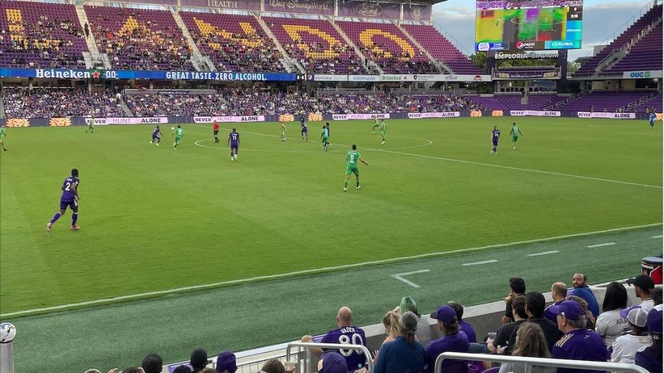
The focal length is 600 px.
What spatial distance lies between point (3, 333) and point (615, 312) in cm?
635

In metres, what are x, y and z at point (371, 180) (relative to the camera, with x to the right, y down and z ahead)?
(1.67, -0.25, 25.27)

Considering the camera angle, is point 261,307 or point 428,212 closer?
point 261,307

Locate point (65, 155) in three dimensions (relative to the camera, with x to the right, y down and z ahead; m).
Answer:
(-14.91, -1.74, 33.53)

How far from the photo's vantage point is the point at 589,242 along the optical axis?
51.4 feet

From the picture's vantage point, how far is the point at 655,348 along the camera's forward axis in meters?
5.26

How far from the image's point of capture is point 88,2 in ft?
259

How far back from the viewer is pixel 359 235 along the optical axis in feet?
53.5

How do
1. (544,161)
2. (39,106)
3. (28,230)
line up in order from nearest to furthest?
(28,230) → (544,161) → (39,106)

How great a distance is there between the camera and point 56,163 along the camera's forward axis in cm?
3030

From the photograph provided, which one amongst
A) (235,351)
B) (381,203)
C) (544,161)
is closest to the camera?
(235,351)

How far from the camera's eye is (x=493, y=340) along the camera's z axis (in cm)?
679

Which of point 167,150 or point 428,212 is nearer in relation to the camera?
point 428,212

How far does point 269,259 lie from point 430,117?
65.5 meters

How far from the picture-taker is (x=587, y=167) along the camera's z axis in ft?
97.8

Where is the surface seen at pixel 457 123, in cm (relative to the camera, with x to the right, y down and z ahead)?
(1363, -681, 6494)

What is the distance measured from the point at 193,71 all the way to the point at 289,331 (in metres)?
66.4

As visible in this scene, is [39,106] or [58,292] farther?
[39,106]

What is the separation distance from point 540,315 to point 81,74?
66756 millimetres

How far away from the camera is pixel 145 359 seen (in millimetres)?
5777

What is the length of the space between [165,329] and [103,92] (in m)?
65.0

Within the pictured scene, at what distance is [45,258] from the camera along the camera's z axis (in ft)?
45.6

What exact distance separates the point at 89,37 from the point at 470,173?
197 ft
